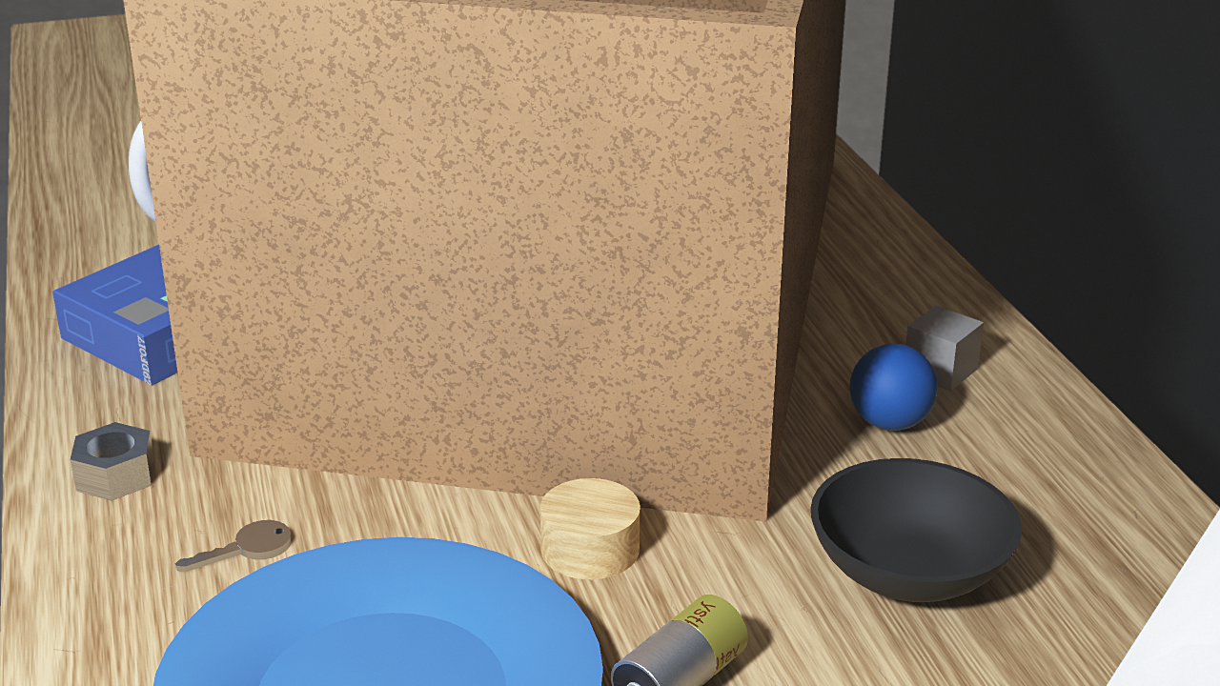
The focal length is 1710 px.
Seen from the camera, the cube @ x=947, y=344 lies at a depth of 811 mm.
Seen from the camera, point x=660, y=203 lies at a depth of 664 mm.
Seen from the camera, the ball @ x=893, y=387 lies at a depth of 766 mm.
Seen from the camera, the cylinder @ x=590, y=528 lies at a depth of 689 mm.
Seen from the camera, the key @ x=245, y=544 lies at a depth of 709 mm.
